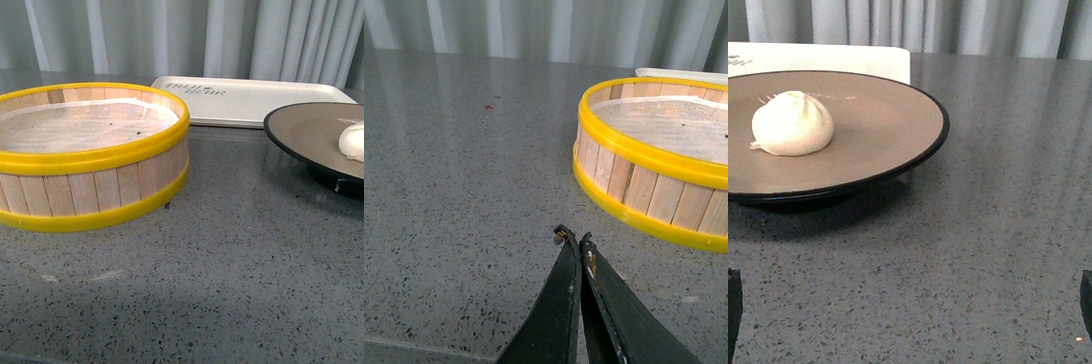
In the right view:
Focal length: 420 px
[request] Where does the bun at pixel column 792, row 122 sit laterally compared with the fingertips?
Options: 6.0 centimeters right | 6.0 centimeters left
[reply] 6.0 centimeters left
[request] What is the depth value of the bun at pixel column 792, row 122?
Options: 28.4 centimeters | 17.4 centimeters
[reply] 28.4 centimeters
